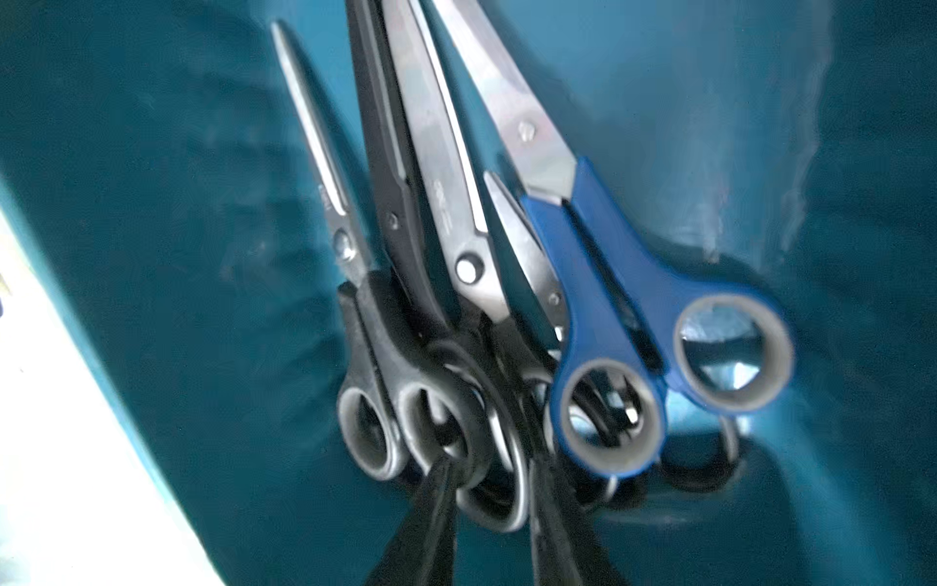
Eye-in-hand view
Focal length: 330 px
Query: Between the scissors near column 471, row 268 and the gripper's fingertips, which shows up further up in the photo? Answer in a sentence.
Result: The scissors near column 471, row 268 is further up in the photo.
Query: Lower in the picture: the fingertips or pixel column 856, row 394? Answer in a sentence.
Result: In the picture, the fingertips appear lower than pixel column 856, row 394.
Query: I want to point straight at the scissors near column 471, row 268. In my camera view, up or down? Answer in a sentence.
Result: Camera frame says up.
